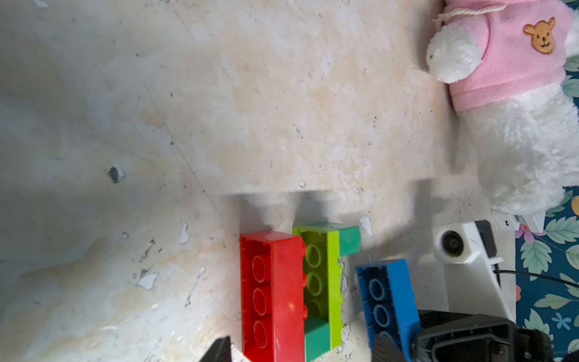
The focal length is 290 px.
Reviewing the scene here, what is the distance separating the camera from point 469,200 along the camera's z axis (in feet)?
1.222

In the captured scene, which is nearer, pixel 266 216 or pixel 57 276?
pixel 57 276

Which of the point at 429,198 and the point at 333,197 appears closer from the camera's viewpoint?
the point at 333,197

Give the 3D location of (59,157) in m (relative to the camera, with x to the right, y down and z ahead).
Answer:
(-0.088, -0.008, 0.116)

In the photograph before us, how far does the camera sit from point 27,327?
109 mm

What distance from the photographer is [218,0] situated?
157 millimetres

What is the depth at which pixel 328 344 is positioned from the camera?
0.519 ft

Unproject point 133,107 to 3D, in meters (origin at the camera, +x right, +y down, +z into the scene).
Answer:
(-0.068, -0.030, 0.132)

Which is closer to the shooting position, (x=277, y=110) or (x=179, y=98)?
(x=179, y=98)

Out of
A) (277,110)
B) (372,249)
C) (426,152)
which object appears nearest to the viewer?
(277,110)

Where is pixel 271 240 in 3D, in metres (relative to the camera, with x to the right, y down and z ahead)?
(-0.009, 0.028, 0.143)

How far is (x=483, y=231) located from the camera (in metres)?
0.223

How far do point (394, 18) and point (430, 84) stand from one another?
3.26 inches

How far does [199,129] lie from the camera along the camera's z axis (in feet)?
0.490

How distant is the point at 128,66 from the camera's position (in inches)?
5.15

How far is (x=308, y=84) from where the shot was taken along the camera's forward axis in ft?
0.641

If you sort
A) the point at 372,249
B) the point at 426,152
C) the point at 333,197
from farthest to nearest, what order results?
the point at 426,152 > the point at 372,249 > the point at 333,197

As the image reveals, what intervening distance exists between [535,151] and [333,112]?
20.8 cm

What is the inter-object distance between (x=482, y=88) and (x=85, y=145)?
0.337m

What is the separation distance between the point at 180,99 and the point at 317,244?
0.335 feet

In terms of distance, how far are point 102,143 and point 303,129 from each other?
11.1 cm

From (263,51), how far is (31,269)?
14.4 cm

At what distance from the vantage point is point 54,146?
0.115m
